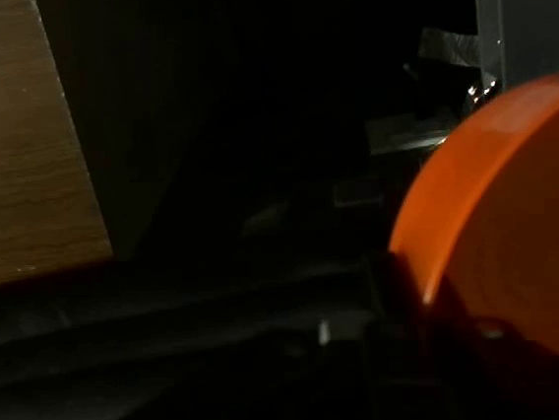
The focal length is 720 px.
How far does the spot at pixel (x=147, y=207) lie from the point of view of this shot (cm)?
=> The z-distance from the camera to the spot at pixel (x=147, y=207) is 84 cm.
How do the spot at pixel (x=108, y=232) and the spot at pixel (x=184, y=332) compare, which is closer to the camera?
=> Between the spot at pixel (x=108, y=232) and the spot at pixel (x=184, y=332), the lens is nearest to the spot at pixel (x=184, y=332).
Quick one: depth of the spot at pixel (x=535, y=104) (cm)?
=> In this image, the depth of the spot at pixel (x=535, y=104) is roughly 15 cm.
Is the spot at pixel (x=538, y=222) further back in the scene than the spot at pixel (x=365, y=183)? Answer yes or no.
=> no
